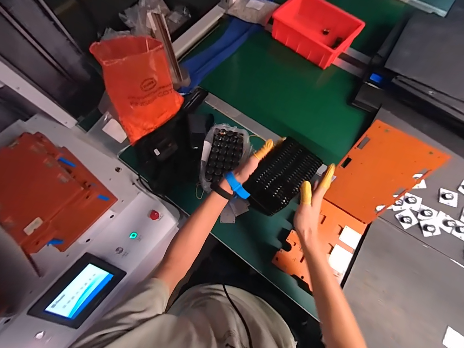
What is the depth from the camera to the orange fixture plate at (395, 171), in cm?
50.3
